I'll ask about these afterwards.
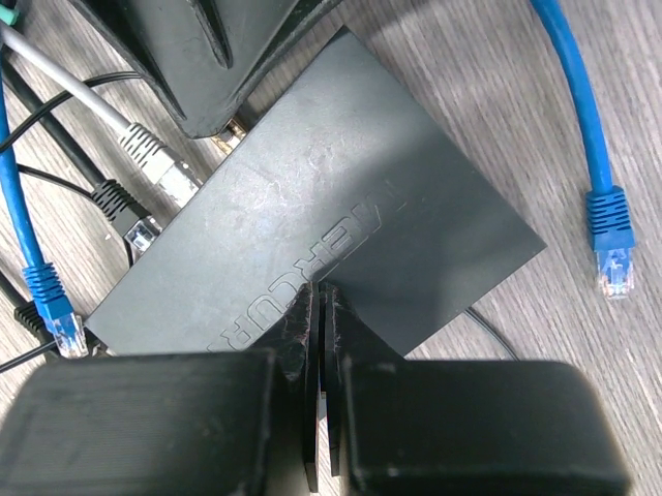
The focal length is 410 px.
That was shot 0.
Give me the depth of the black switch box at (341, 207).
~5.6 inches
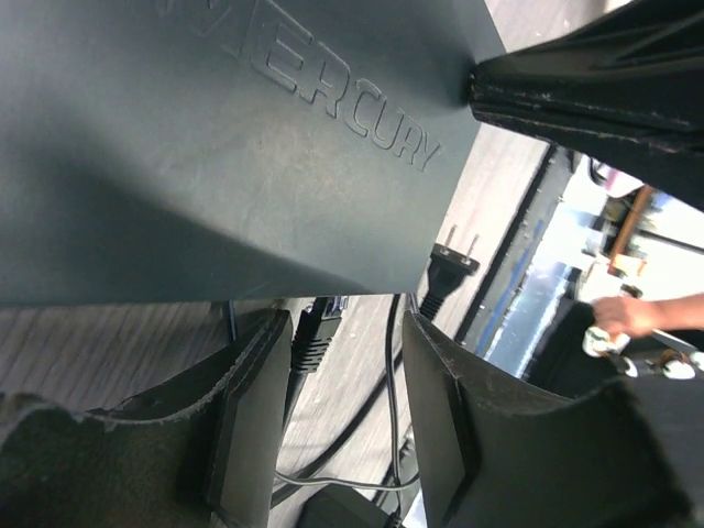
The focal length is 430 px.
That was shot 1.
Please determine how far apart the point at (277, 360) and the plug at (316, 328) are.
~1.1 inches
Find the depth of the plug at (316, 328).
~5.8 inches
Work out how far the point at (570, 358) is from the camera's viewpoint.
~38.8 inches
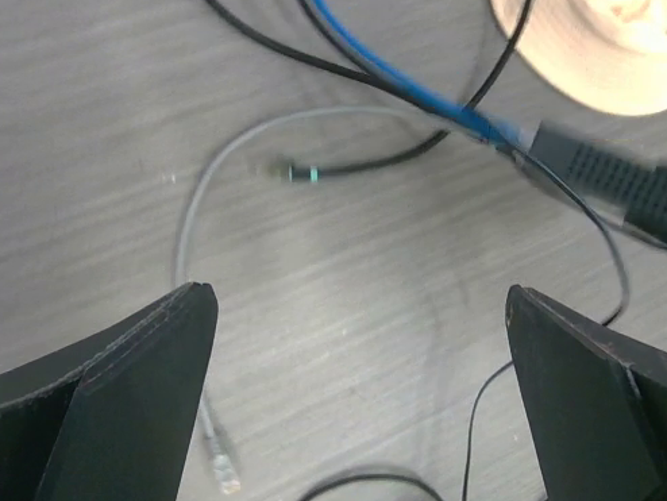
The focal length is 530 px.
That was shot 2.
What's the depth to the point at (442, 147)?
~17.0 inches
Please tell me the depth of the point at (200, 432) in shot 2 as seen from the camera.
~15.7 inches
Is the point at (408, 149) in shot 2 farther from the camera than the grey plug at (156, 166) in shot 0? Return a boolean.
true
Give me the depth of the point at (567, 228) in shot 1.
~24.4 inches
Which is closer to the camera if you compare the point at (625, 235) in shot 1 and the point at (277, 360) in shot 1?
the point at (277, 360) in shot 1
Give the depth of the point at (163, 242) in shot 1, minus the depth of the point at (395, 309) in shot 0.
-2.8 inches
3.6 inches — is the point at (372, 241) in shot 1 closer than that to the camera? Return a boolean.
false
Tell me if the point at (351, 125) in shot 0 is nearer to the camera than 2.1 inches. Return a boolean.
false
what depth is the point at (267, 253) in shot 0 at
~5.9 inches
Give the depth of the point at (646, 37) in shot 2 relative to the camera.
~16.5 inches
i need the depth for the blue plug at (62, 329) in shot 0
~7.1 inches
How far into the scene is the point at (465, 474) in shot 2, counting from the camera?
~17.6 inches
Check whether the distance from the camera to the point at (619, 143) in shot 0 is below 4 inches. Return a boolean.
false
